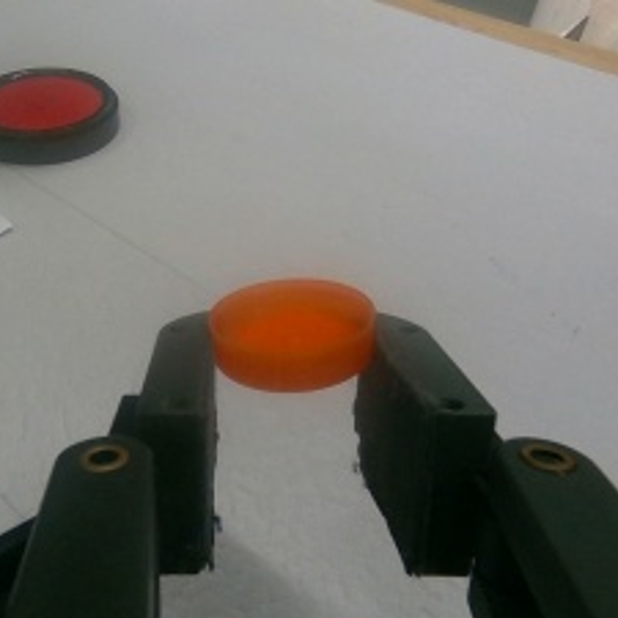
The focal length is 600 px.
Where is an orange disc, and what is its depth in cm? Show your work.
Pixel: (289, 325)
Edge pixels: (212, 336), (372, 336)
Span in pixels = 372 - 212 = 160 px
Real span ~ 2.6 cm
Distance = focal length * real span / span in pixels = 600 * 2.6 / 160 = 9.8 cm
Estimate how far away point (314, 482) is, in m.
0.158
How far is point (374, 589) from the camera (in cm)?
13.9
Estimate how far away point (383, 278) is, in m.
0.213
